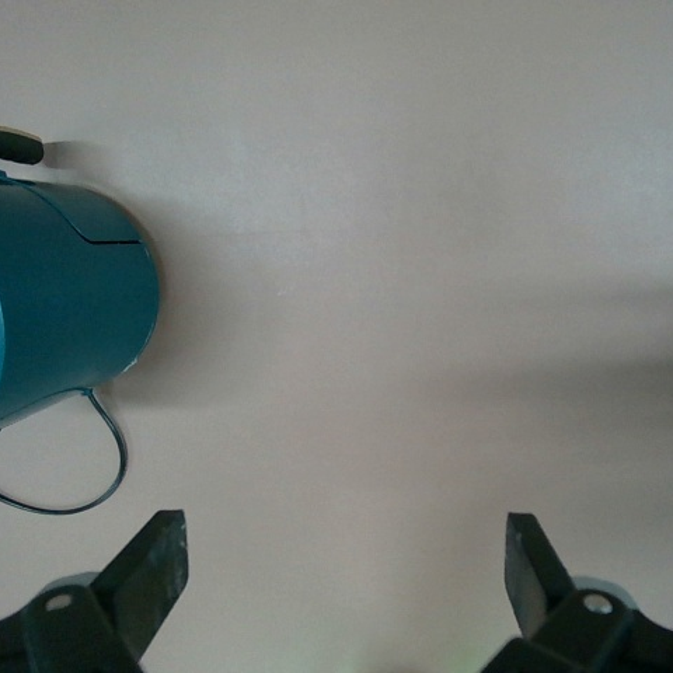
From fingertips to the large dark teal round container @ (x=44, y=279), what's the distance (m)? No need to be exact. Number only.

0.36

